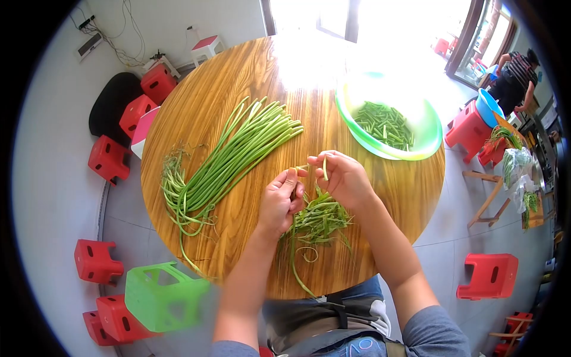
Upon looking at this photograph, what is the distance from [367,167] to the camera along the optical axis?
0.415 metres

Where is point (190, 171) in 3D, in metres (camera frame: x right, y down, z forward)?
(-0.273, -0.034, 0.446)

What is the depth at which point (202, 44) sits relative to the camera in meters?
1.239

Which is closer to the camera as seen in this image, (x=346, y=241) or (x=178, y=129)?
(x=346, y=241)

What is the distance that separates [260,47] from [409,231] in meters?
0.914

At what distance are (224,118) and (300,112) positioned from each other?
0.227 metres

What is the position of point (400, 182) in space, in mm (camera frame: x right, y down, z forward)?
(270, -4, 393)

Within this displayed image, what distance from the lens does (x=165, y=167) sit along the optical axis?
45.4cm

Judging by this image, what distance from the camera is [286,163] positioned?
0.431 meters

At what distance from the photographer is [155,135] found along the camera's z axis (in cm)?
51.0

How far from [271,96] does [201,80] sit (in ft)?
1.173

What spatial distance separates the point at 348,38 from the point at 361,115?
2052 mm

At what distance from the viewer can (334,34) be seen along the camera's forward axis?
72.06 inches

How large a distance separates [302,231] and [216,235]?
0.638 ft

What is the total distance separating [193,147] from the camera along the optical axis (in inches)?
18.65

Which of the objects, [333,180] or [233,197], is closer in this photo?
[333,180]

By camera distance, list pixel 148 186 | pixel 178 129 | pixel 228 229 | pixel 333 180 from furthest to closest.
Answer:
pixel 178 129, pixel 148 186, pixel 228 229, pixel 333 180

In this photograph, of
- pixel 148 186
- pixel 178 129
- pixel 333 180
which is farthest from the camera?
pixel 178 129

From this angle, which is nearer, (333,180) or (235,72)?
(333,180)

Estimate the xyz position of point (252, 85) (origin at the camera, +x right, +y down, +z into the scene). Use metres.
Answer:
(-0.130, -0.334, 0.547)

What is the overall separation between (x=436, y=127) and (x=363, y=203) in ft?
1.044

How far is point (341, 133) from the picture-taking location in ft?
1.483

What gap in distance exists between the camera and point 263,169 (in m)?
0.429
